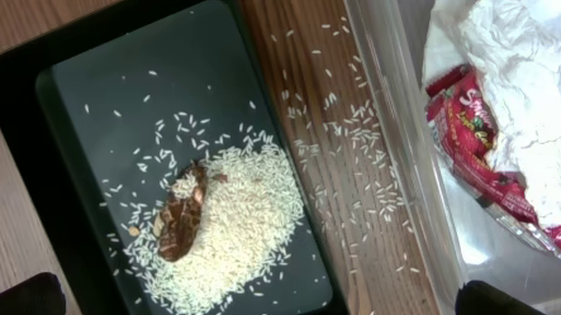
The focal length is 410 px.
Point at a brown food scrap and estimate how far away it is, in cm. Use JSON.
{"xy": [180, 215], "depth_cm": 29.4}
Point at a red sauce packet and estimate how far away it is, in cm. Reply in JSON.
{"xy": [459, 117], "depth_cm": 26.2}
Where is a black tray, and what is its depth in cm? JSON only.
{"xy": [81, 67], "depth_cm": 30.8}
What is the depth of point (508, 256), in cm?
29.7
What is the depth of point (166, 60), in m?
0.300
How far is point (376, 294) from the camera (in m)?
0.315
